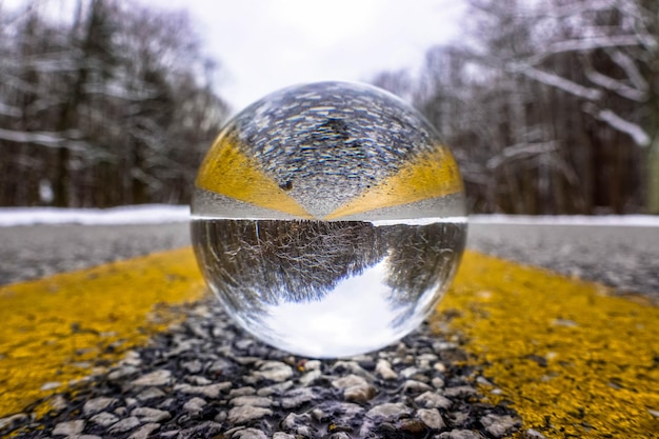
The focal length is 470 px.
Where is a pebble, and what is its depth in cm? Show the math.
Position in the image: (203, 388)
Opposite edges: (174, 388), (230, 387)
Size in the image = sqrt((230 - 174)^2 + (388 - 387)^2) = 56 px
Physical size ≈ 1.5 cm
Distance = focal length * physical size / size in the image = 470 * 1.5 / 56 = 12.6 cm
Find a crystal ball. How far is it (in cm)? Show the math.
Position in the image: (327, 219)
Opposite edges: (325, 356), (332, 82)
Size in the image = sqrt((332 - 325)^2 + (356 - 82)^2) = 274 px
Physical size ≈ 7.8 cm
Distance = focal length * physical size / size in the image = 470 * 7.8 / 274 = 13.4 cm
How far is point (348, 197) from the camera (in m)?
0.128
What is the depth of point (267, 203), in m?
0.129
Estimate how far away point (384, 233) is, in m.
0.129
